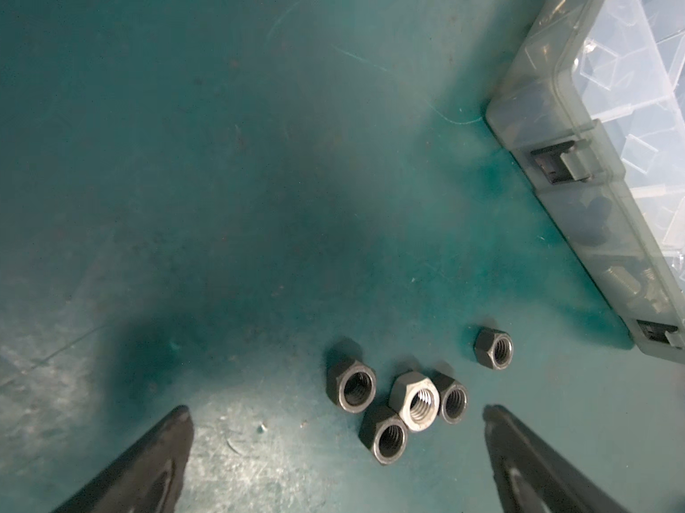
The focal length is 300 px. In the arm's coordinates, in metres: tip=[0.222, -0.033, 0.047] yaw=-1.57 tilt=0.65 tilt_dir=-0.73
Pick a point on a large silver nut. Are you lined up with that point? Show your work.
Large silver nut: at (414, 396)
Going straight down, the gripper lands at: (291, 381)
Offset right in the image ≈ 0.069 m
Offset up in the image ≈ -0.019 m
Image right, in the arm's axes = (cos(yaw), sin(yaw)) = (cos(-1.57), sin(-1.57)) = (0.001, -1.000)
Image up, in the arm's axes = (-sin(yaw), cos(yaw)) = (1.000, 0.001)
Move = offset right × image right + offset up × image up = 0.069 × (0.001, -1.000) + (-0.019) × (1.000, 0.001) = (-0.019, -0.069) m
Goal = tip + move = (0.222, -0.033) + (-0.019, -0.069) = (0.203, -0.102) m
Length of the move = √((-0.019)² + (-0.069)²) = 0.072 m
Lined up (within 0.02 m)? 0.072 ≥ 0.02, so no
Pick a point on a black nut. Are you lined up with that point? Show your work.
Black nut: at (453, 391)
Going straight down, the gripper lands at: (291, 381)
Offset right in the image ≈ 0.094 m
Offset up in the image ≈ -0.020 m
Image right, in the arm's axes = (cos(yaw), sin(yaw)) = (cos(-1.57), sin(-1.57)) = (0.001, -1.000)
Image up, in the arm's axes = (-sin(yaw), cos(yaw)) = (1.000, 0.001)
Move = offset right × image right + offset up × image up = 0.094 × (0.001, -1.000) + (-0.020) × (1.000, 0.001) = (-0.020, -0.094) m
Goal = tip + move = (0.222, -0.033) + (-0.020, -0.094) = (0.202, -0.127) m
Length of the move = √((-0.020)² + (-0.094)²) = 0.096 m
Lined up (within 0.02 m)? 0.096 ≥ 0.02, so no
